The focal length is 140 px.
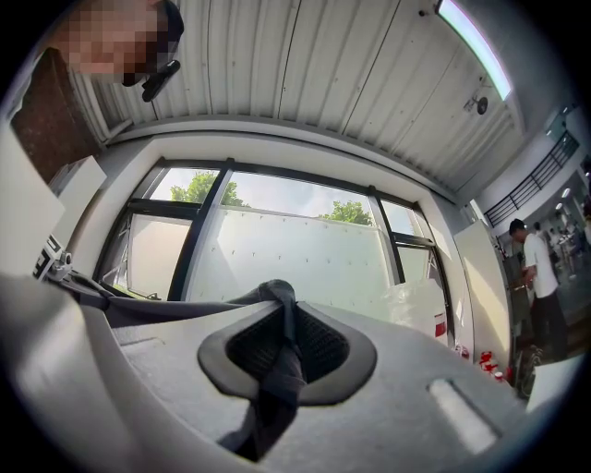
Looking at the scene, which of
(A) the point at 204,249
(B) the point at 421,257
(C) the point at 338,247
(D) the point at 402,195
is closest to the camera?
(A) the point at 204,249

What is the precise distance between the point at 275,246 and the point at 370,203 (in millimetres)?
1205

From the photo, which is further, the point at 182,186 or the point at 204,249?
the point at 182,186

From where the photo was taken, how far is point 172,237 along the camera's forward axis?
91.9cm

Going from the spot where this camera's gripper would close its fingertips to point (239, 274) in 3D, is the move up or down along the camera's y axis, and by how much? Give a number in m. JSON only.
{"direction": "down", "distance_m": 0.226}

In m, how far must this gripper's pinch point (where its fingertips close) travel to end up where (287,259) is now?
0.90

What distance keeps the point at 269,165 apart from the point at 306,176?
40.5cm

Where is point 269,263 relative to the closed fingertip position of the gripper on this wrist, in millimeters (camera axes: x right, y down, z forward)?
(-159, 161, 849)

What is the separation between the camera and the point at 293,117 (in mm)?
1153

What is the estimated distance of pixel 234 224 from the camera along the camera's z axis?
1040 millimetres

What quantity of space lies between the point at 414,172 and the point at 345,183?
94.4 cm

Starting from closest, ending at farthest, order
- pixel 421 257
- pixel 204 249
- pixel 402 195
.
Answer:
pixel 204 249 → pixel 421 257 → pixel 402 195

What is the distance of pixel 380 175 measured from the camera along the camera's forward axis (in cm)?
134.5

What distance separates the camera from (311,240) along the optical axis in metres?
1.10

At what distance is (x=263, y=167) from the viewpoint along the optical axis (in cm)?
134.6

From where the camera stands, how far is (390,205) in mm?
1586

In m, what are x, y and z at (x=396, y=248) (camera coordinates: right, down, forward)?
(0.985, 0.147, 1.132)

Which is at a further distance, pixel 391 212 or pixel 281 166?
pixel 391 212

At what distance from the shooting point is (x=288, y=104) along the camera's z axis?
40.91 inches

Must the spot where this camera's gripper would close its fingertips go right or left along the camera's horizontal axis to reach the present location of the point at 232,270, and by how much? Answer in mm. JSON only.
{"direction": "left", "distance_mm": 405}

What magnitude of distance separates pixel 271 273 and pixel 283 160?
3.522 ft

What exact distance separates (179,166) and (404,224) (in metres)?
2.76

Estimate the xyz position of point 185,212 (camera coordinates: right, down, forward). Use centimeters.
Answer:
(-84.8, -16.9, 92.7)

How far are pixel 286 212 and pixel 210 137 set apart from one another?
102.9cm

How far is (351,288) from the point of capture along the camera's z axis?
0.98 metres

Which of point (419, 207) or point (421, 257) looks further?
point (419, 207)

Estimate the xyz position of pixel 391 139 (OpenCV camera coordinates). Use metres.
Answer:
(1.123, -1.080, 1.204)
